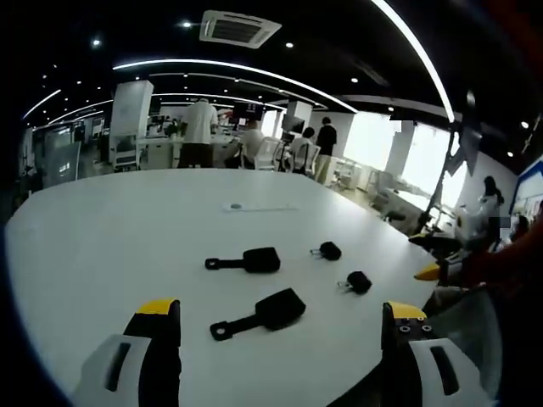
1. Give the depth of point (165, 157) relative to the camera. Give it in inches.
101.3
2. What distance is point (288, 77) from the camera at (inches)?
148.3
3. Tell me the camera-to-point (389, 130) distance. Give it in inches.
146.4
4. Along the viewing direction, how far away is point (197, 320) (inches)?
9.0
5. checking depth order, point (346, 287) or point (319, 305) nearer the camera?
point (319, 305)
